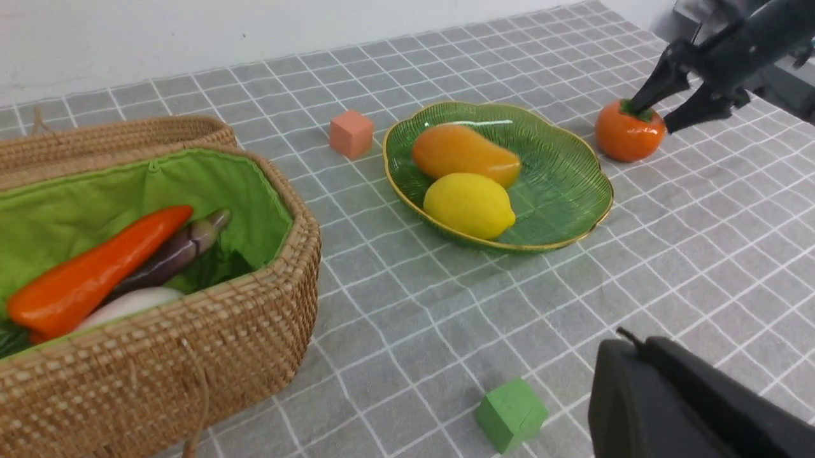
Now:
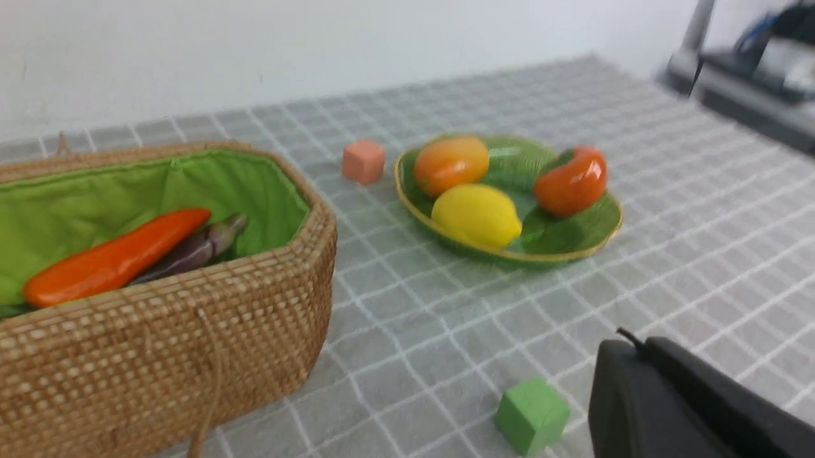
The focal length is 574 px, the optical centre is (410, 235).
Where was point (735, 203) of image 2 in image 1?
[728, 173]
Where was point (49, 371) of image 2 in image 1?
[38, 408]
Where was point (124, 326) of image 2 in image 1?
[108, 361]
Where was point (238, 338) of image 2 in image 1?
[223, 357]
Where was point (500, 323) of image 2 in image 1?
[485, 312]
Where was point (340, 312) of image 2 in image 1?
[327, 303]
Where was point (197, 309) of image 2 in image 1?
[180, 339]
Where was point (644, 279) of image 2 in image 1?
[630, 262]
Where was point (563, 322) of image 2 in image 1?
[546, 310]
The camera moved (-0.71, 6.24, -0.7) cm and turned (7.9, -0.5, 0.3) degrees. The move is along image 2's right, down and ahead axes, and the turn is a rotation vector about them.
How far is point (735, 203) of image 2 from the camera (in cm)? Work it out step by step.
Same point in image 1: (728, 173)
Lens distortion: small
Without the rotation = (728, 173) rotated by (-7.9, 0.5, -0.3) degrees = (733, 251)
Shift in y = 251 - 203 = 48 px
Pixels from centre = 251 - 235 = 16 px
Depth = (focal length * move down - pixels from centre * move ahead) / shift = (574 * 6.24 - 16 * (-0.7)) / 48 = (3581.76 - (-11.2)) / 48 = 3592.96 / 48 = 74.9 cm
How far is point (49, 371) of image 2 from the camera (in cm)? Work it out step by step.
Same point in image 1: (38, 408)
Lens distortion: small
Without the rotation = (38, 408) rotated by (-7.9, 0.5, -0.3) degrees = (27, 499)
Shift in y = 499 - 371 = 128 px
Pixels from centre = 499 - 235 = 264 px
Depth = (focal length * move down - pixels from centre * move ahead) / shift = (574 * 6.24 - 264 * (-0.7)) / 128 = (3581.76 - (-184.8)) / 128 = 3766.56 / 128 = 29.4 cm
